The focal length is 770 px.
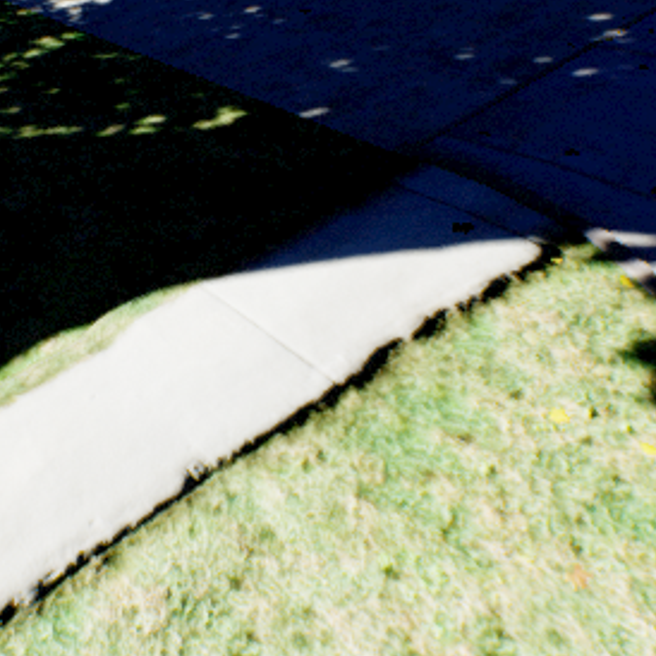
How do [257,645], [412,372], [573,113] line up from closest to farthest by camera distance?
[257,645] < [412,372] < [573,113]

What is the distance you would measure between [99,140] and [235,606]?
4864mm

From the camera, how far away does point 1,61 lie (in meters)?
8.75

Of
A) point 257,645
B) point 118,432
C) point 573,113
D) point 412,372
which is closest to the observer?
point 257,645

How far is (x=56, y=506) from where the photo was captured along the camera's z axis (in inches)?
150

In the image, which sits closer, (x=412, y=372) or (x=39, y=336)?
(x=412, y=372)

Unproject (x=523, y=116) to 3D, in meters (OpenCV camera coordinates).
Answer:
(1.56, -1.79, 6.63)

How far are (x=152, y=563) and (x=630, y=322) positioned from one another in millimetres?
2842

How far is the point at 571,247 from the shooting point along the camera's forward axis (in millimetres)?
5157

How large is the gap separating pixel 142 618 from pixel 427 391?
71.7 inches

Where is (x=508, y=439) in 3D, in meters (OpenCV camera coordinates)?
(0.81, 0.49, 4.08)

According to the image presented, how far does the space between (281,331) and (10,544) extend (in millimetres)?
1905

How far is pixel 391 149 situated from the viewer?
640 centimetres

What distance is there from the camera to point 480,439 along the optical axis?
409 centimetres

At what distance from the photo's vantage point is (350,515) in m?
3.78

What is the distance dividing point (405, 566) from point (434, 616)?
0.23 meters

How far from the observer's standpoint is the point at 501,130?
6.47 metres

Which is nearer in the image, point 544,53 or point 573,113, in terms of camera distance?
point 573,113

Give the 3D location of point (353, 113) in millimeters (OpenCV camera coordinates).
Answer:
(213, -1955, 6925)

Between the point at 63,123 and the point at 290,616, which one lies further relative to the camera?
the point at 63,123

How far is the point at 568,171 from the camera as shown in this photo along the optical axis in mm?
5883

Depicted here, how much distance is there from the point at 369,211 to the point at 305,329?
4.23ft

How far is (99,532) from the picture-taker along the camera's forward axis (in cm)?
371
